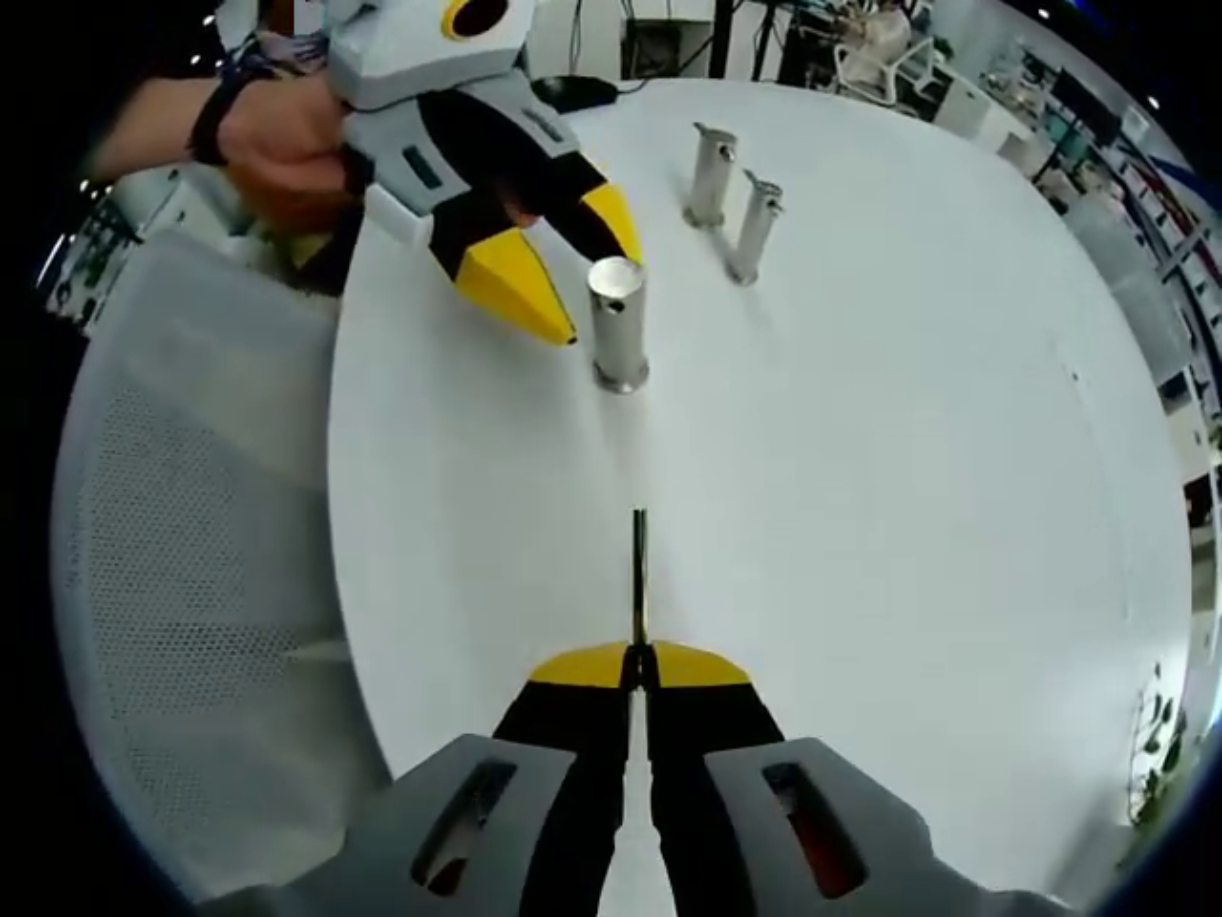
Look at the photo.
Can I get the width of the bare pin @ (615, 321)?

2 centimetres.

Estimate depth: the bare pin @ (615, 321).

13 centimetres.

